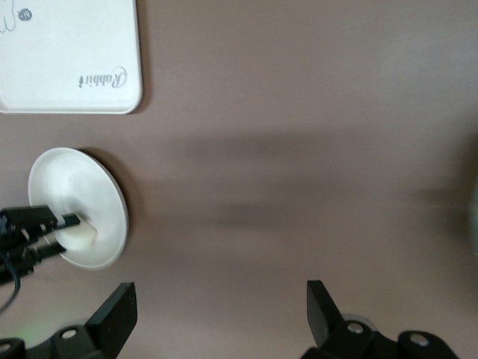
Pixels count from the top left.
Query: What advance is still needed to bring the fingertips level with the plate at [69, 181] (centimeters)? Just the number.
Result: 30.7
Query: Left or right of the claw is the plate at [69, 181]?
Result: left
Query: How far above or below the gripper's pointing line does the plate at [69, 181] sit in the in-hand camera (centimeters)?
Result: up: 2.4
